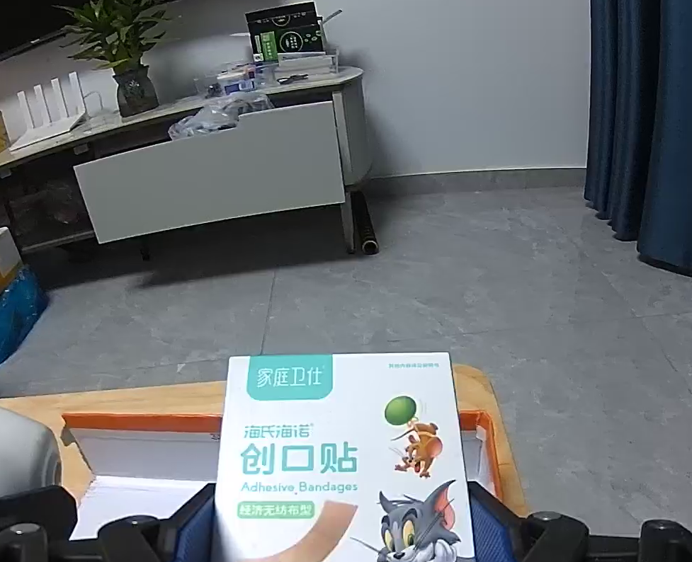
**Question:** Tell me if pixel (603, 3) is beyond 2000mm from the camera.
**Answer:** no

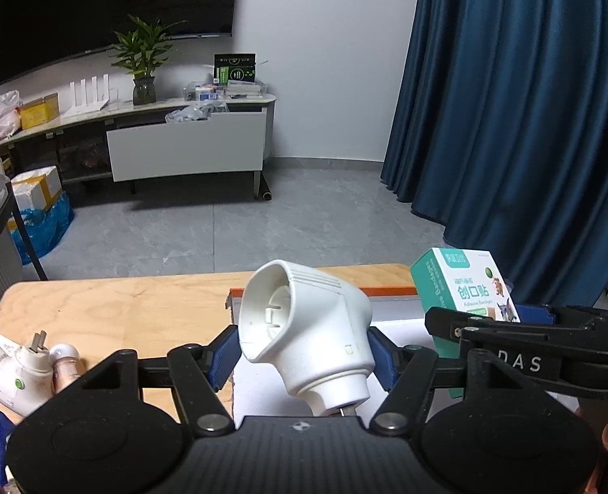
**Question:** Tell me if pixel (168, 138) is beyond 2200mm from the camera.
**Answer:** no

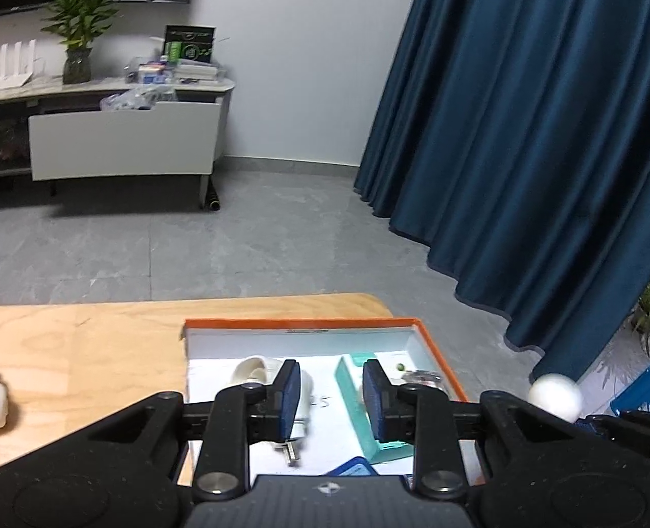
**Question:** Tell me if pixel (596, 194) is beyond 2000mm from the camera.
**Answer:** no

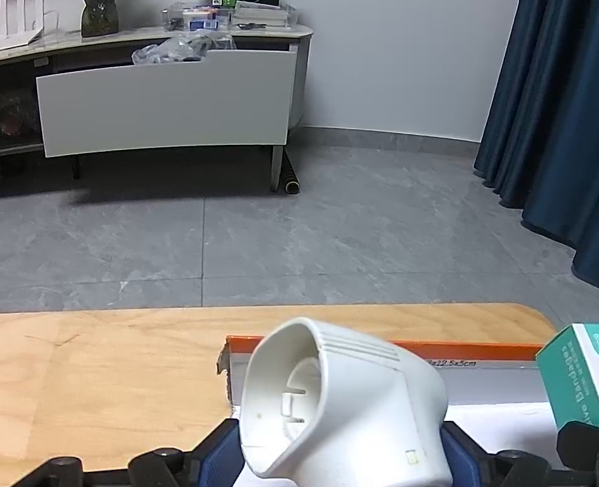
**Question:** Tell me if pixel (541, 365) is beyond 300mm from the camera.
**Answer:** no

